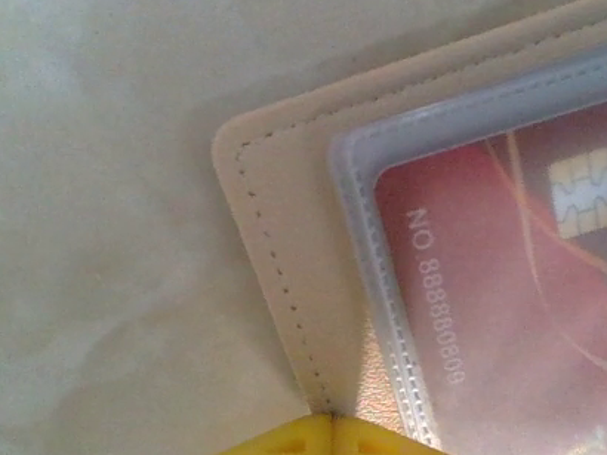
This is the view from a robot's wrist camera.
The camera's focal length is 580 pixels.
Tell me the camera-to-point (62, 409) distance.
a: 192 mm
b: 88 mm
b
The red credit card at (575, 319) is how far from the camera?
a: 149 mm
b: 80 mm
b
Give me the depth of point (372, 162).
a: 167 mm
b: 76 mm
b
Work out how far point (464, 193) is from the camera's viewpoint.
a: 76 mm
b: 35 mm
a
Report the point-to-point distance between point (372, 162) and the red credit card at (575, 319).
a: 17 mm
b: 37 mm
b
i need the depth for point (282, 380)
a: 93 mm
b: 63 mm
a
